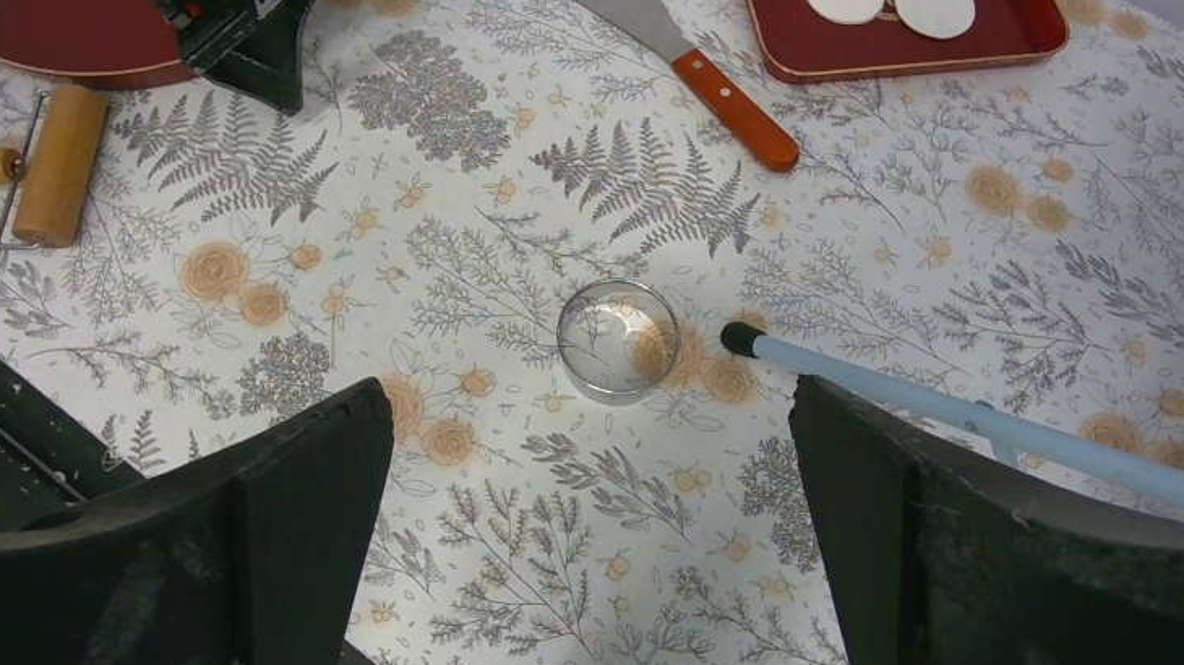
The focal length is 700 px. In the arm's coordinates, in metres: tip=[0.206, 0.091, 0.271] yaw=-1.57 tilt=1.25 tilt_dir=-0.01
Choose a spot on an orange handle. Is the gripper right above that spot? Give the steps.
Orange handle: at (724, 98)
Spot straight below the gripper: (579, 508)
Error right in the image ≈ 0.098 m
Error up in the image ≈ 0.274 m
Image right, in the arm's axes = (cos(yaw), sin(yaw)) = (cos(-1.57), sin(-1.57)) = (0.001, -1.000)
Image up, in the arm's axes = (-sin(yaw), cos(yaw)) = (1.000, 0.001)
Move = error right * image right + error up * image up = 0.098 * (0.001, -1.000) + 0.274 * (1.000, 0.001) = (0.274, -0.098) m
Goal = tip + move = (0.206, 0.091) + (0.274, -0.098) = (0.480, -0.007) m
Distance to move = sqrt(0.274^2 + (-0.098)^2) = 0.291 m
Lined up (within 0.02 m)? 0.291 >= 0.02, so no
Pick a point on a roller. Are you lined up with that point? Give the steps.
Roller: at (51, 175)
Spot straight below the gripper: (579, 508)
Error right in the image ≈ -0.329 m
Error up in the image ≈ 0.194 m
Image right, in the arm's axes = (cos(yaw), sin(yaw)) = (cos(-1.57), sin(-1.57)) = (0.001, -1.000)
Image up, in the arm's axes = (-sin(yaw), cos(yaw)) = (1.000, 0.001)
Move = error right * image right + error up * image up = -0.329 * (0.001, -1.000) + 0.194 * (1.000, 0.001) = (0.194, 0.329) m
Goal = tip + move = (0.206, 0.091) + (0.194, 0.329) = (0.400, 0.420) m
Distance to move = sqrt(0.194^2 + 0.329^2) = 0.382 m
Lined up (within 0.02 m)? 0.382 >= 0.02, so no
